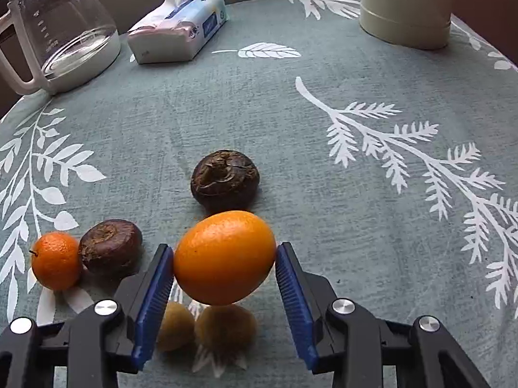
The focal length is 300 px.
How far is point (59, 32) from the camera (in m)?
0.368
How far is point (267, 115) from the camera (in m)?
0.236
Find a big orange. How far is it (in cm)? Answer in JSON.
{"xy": [225, 257], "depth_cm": 10.9}
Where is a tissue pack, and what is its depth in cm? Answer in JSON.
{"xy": [177, 24], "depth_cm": 31.9}
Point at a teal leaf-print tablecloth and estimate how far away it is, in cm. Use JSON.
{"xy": [372, 243], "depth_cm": 14.8}
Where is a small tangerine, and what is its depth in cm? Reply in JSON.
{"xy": [55, 260], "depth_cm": 16.0}
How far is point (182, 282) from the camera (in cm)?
11.6
